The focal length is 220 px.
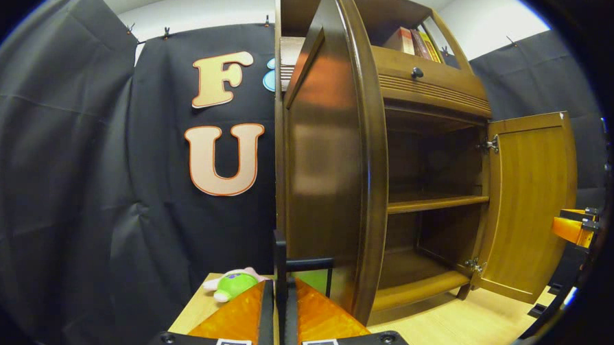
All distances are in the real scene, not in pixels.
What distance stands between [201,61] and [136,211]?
35.08 inches

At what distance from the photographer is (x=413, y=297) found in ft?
1.593

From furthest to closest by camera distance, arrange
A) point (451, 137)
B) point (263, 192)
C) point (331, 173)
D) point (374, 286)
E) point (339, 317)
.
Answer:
1. point (263, 192)
2. point (451, 137)
3. point (331, 173)
4. point (374, 286)
5. point (339, 317)

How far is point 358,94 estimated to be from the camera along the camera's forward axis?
130 millimetres

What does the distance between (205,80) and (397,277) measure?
1.235m

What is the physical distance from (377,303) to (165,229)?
3.056 feet

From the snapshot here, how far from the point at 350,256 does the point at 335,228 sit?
3.7cm

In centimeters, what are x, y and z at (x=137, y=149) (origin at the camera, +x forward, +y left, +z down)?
(77.7, 76.1, -12.9)

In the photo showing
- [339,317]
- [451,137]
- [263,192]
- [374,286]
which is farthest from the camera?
[263,192]

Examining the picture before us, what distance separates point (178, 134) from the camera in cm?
87.2

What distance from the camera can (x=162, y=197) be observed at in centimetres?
84.8

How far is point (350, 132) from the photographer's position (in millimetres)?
144

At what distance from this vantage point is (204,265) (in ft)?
3.020

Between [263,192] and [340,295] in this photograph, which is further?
[263,192]

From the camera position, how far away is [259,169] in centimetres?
95.2

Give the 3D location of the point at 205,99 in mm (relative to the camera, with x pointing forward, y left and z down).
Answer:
(898, 463, -399)

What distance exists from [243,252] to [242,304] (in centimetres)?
97.4

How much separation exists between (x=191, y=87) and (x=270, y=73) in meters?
0.394

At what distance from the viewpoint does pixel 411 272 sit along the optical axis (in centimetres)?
64.4

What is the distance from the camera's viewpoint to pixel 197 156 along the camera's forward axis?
887 mm

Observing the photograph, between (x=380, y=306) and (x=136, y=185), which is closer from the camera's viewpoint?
(x=380, y=306)

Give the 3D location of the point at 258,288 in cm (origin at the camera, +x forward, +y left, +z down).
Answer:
(11.4, 2.8, 8.0)
